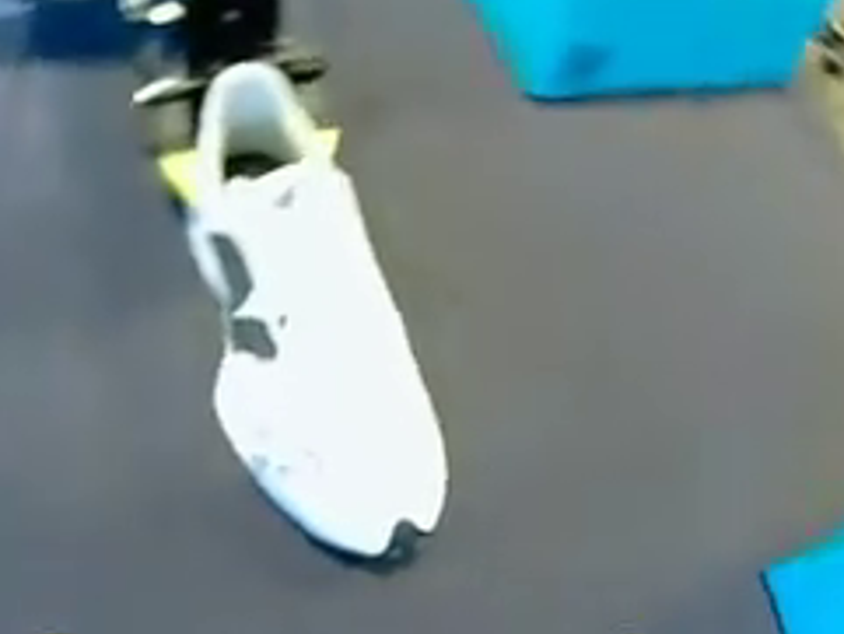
- How wide is the shoe seen at (327,418), so I know how far to open the claw?
- 3.8 in
